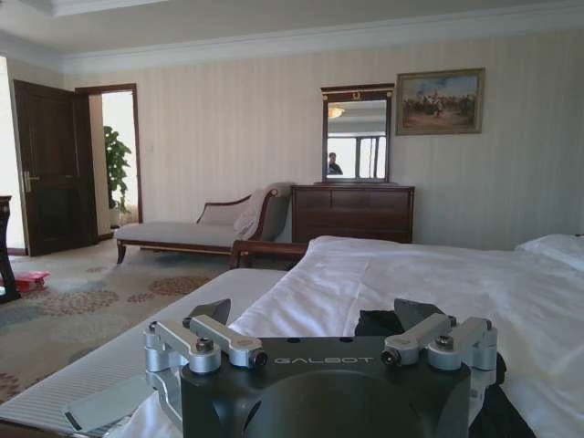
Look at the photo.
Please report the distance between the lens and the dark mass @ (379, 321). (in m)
The dark mass @ (379, 321) sits about 0.66 m away.
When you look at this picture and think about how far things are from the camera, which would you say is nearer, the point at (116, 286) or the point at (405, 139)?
The point at (116, 286) is the nearer one.
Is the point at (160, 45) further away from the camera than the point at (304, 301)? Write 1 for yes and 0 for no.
1
